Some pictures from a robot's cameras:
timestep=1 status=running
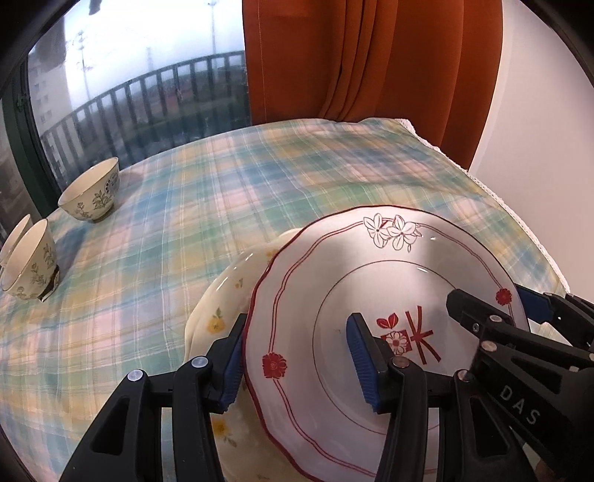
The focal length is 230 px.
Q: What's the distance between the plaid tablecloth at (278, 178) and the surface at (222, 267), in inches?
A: 6.3
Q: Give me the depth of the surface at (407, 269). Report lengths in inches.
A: 5.6
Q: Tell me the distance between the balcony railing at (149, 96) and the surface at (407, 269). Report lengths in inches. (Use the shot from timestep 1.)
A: 26.6
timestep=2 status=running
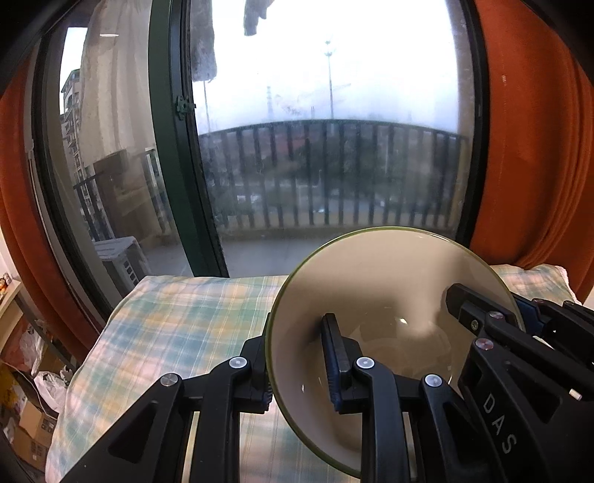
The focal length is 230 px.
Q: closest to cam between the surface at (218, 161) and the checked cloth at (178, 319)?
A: checked cloth at (178, 319)
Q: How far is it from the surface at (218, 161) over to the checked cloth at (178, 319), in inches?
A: 14.9
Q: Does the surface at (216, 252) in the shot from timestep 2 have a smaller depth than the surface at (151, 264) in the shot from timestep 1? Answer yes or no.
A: no
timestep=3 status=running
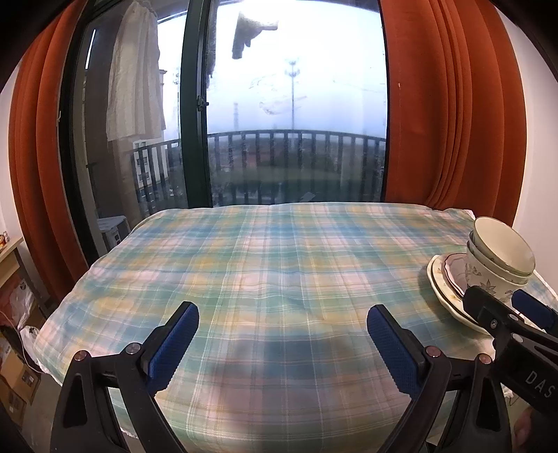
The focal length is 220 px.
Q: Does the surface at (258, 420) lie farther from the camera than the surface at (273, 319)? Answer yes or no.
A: no
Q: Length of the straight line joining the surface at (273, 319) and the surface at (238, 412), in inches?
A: 5.0
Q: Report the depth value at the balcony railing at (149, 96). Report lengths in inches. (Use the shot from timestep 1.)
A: 15.0
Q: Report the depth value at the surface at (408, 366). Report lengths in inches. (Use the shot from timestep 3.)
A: 2.4
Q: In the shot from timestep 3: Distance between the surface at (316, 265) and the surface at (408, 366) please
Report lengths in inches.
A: 12.0
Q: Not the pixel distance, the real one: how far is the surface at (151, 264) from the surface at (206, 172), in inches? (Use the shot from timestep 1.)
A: 7.2
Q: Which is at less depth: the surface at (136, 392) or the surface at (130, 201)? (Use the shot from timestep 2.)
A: surface at (136, 392)
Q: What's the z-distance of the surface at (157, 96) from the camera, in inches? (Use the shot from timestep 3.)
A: 25.4
